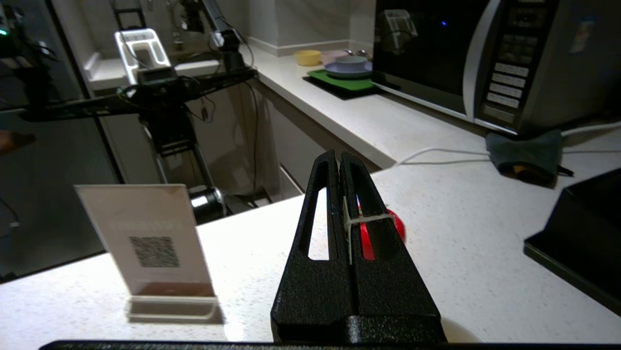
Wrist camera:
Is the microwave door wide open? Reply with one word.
No
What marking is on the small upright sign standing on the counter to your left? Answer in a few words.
A square QR code
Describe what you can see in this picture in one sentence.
A black gripper points over a pale speckled kitchen counter with a small standing sign, a red object behind the gripper and a microwave, while other robotic equipment stands in the background.
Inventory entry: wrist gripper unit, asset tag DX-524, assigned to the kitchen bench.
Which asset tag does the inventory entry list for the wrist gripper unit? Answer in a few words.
DX-524
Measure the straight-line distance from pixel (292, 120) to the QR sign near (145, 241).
888 millimeters
